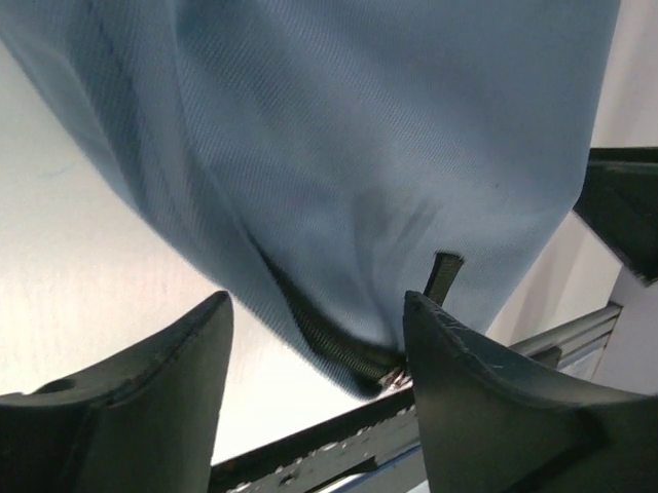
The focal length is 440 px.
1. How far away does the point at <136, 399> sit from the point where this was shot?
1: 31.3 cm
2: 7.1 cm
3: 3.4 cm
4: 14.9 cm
2
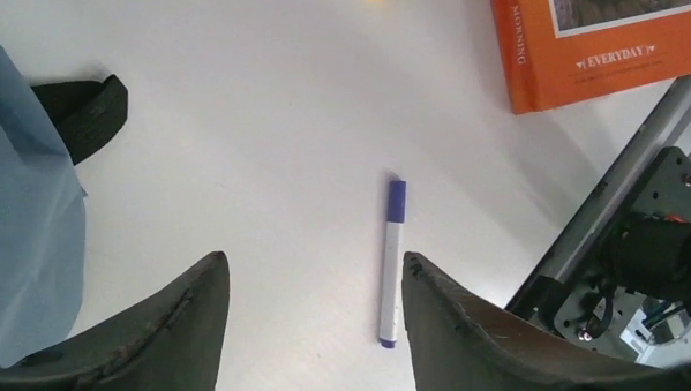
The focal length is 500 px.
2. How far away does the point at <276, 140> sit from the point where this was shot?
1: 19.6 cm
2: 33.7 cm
2
